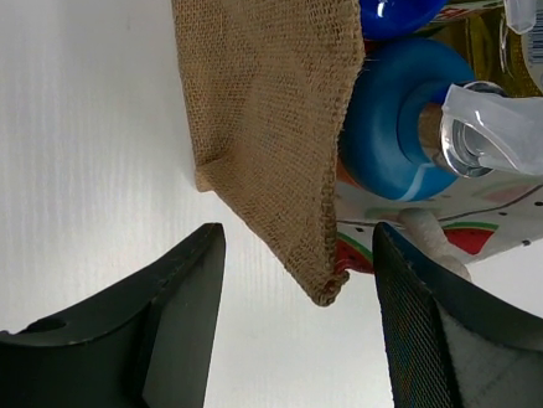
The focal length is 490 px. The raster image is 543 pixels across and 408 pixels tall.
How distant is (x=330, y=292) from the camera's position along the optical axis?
0.14 metres

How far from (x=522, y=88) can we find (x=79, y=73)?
23.5 centimetres

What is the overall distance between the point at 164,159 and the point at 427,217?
14.8 cm

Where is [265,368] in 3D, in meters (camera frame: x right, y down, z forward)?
(-0.003, 0.106, 0.319)

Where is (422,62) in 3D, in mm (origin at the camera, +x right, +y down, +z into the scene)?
(48, -45, 149)

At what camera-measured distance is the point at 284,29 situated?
0.16 m

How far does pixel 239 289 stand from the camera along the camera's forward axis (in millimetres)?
298

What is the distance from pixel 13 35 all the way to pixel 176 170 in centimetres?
10.1

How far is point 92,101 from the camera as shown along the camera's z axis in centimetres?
24.3

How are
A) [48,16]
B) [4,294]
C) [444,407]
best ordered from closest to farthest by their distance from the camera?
[444,407] < [48,16] < [4,294]

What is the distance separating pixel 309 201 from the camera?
15.0cm

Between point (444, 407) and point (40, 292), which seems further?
point (40, 292)

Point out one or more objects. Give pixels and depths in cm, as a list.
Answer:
- canvas bag (267, 61): 19.4 cm

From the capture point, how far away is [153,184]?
264 millimetres

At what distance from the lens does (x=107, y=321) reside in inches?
3.10

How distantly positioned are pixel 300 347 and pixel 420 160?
209 mm

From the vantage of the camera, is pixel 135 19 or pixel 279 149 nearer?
pixel 279 149

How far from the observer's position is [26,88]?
23.1 cm
